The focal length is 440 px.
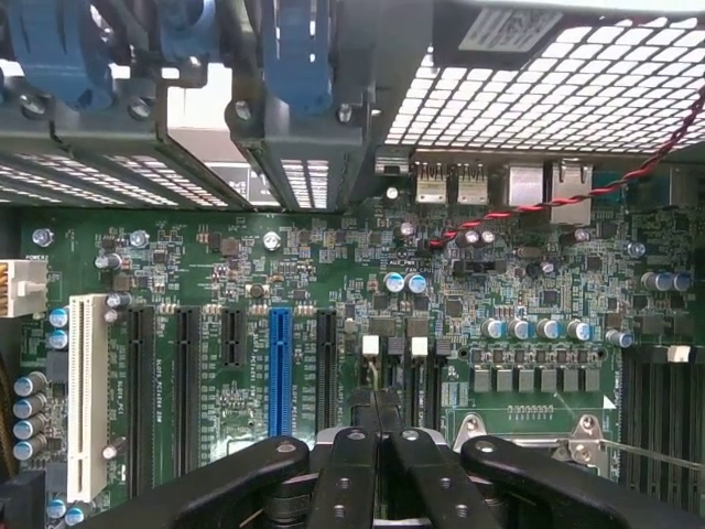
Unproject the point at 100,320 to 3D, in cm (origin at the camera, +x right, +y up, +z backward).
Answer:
(-10.8, -2.2, -18.5)

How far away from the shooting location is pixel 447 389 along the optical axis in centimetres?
20.0

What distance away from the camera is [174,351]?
19.3 cm

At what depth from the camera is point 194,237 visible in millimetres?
194

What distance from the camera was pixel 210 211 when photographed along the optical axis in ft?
0.637

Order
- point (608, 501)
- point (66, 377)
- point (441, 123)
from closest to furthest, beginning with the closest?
point (608, 501) → point (441, 123) → point (66, 377)

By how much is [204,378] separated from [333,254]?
0.081m

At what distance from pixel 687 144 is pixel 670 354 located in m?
0.090

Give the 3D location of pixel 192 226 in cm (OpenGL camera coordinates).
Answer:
(-7.1, 1.9, -19.4)

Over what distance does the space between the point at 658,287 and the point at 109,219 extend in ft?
0.823

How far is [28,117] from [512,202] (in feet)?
0.513

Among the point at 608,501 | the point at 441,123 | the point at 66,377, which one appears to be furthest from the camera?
the point at 66,377

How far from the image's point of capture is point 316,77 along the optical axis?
0.253 ft

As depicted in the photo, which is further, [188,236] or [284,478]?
[188,236]

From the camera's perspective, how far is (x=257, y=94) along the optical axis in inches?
3.41

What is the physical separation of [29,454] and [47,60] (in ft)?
0.593

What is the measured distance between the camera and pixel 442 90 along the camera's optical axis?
11.3cm

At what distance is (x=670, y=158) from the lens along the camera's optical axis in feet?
0.561

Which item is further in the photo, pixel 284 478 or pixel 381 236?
pixel 381 236

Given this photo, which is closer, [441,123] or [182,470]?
[441,123]

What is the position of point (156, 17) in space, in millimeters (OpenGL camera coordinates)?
(-35, 45, -77)

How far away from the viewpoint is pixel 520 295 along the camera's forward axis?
0.202 m

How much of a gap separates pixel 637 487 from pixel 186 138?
0.242m
